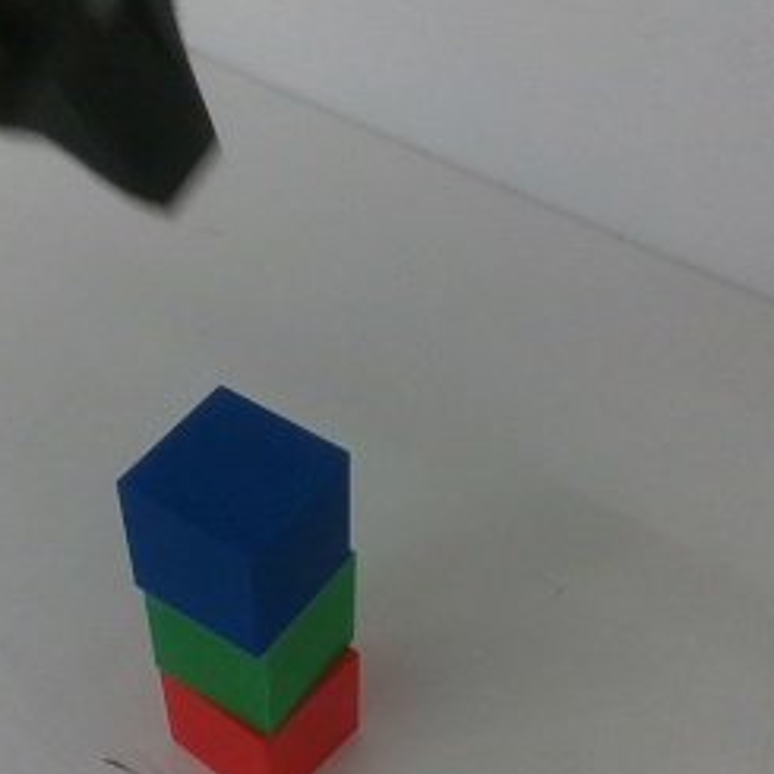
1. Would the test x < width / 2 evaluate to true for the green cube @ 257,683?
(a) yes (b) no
(a)
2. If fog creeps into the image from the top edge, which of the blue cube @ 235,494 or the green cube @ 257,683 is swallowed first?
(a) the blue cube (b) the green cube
(a)
